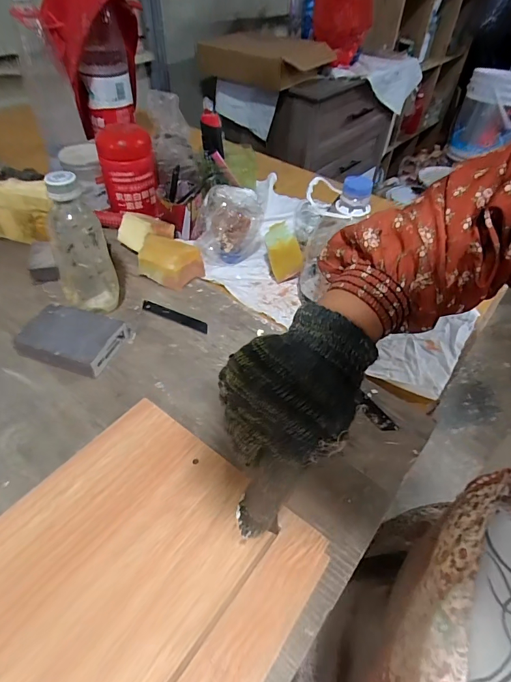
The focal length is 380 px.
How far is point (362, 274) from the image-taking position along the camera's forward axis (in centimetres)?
26.8

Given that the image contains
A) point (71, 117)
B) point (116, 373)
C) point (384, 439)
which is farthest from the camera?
point (71, 117)

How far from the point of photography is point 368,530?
0.324 metres

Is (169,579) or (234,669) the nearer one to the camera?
(234,669)

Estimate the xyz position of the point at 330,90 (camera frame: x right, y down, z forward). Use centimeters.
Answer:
(23.1, -76.6, 117.1)

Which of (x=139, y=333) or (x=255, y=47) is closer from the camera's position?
(x=139, y=333)

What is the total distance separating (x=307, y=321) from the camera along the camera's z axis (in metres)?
0.263

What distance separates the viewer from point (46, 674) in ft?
0.675

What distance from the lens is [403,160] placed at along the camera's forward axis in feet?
7.561

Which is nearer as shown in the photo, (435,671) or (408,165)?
(435,671)

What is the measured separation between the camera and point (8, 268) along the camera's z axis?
52.6cm

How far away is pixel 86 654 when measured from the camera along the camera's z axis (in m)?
0.213

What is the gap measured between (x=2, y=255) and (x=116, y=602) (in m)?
0.505

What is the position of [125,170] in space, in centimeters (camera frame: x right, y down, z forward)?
(-19.3, -25.4, 56.9)

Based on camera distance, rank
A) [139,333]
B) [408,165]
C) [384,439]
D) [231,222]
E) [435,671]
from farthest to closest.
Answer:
[408,165] → [231,222] → [139,333] → [384,439] → [435,671]

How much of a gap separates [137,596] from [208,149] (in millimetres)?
580

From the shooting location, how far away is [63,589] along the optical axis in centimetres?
23.3

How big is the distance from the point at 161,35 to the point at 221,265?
0.889m

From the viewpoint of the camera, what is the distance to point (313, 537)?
0.262 metres

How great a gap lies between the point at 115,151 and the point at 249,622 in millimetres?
582

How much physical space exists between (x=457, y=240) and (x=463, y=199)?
28 millimetres

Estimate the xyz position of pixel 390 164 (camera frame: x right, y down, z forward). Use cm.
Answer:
(78.3, -102.5, 222.3)

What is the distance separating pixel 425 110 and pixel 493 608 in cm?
262.3
